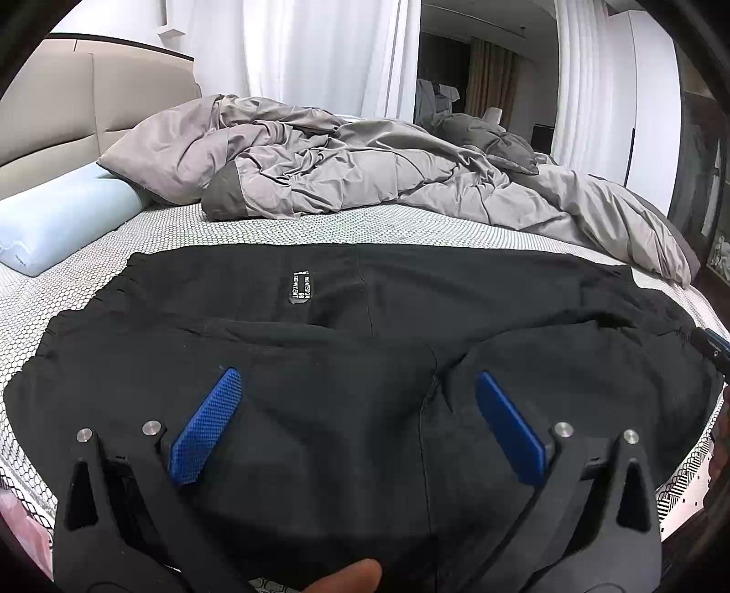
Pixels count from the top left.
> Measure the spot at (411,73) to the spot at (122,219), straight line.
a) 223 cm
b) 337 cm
a
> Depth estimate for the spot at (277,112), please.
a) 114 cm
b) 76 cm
b
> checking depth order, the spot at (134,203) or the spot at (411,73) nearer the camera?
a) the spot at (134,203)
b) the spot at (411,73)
a
